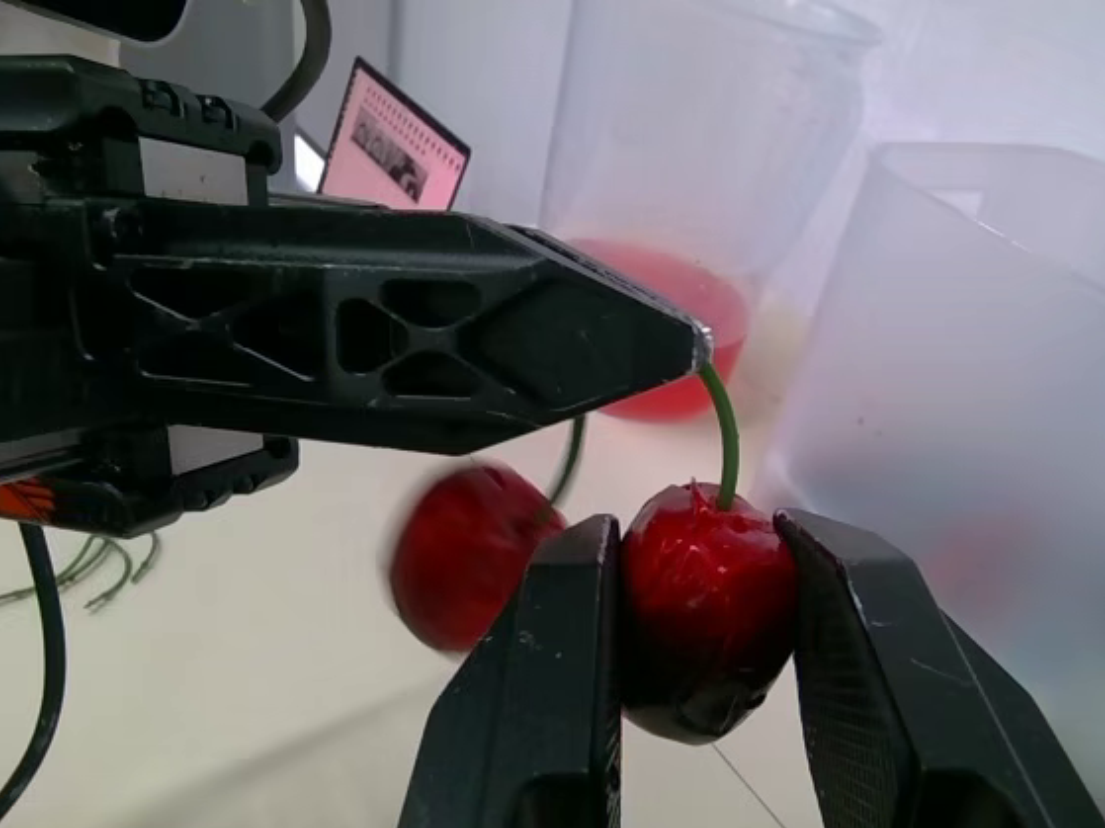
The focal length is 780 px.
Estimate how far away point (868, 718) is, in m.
0.064
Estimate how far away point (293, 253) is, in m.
0.082
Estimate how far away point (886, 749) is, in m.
0.060
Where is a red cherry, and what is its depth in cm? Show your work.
Position in the image: (704, 572)
Opposite edges: (708, 485), (708, 740)
Size in pixels = 740 - 485 = 255 px
True size ≈ 2.9 cm
Depth = focal length × true size / size in pixels = 780 × 2.9 / 255 = 8.9 cm
